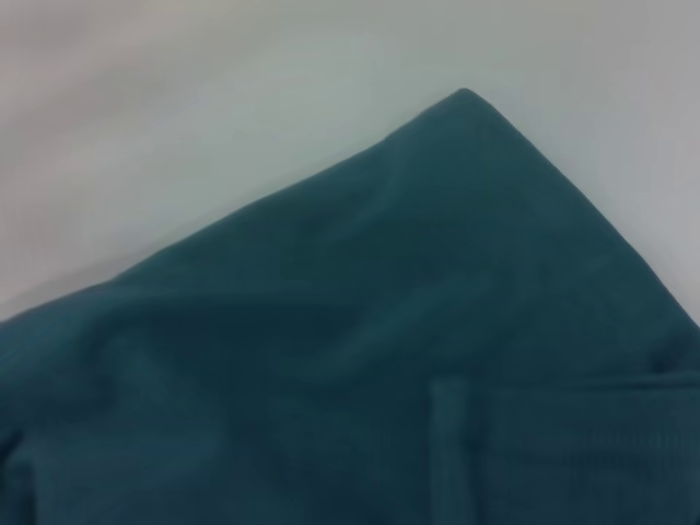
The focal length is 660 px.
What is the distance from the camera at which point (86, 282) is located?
27.6 cm

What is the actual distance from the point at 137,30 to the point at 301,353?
19.7 cm

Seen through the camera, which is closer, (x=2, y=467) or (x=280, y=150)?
(x=2, y=467)

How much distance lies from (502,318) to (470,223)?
0.149ft

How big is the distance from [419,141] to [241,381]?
0.13 meters

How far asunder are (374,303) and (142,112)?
0.15 meters

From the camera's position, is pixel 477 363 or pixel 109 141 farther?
pixel 109 141

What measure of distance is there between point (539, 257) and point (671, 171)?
81mm

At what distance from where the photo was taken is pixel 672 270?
28.0 centimetres

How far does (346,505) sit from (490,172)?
0.15 metres

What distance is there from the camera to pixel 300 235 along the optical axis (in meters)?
0.28

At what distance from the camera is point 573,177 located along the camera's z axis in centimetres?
29.9

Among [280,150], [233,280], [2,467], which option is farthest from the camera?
[280,150]

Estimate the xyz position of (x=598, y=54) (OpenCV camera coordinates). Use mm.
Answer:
(120, -104, 332)

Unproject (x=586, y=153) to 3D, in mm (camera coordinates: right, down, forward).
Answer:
(105, -51, 305)

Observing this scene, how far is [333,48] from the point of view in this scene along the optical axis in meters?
0.34

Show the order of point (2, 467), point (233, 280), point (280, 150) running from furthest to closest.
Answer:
1. point (280, 150)
2. point (233, 280)
3. point (2, 467)

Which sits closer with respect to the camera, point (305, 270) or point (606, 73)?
point (305, 270)

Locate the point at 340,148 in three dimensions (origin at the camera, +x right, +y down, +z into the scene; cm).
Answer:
(-0.7, -5.4, 30.7)

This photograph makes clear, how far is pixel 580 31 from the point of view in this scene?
1.113ft

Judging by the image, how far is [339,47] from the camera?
0.34 m

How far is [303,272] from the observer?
10.64 inches

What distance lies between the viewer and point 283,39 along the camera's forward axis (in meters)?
0.34
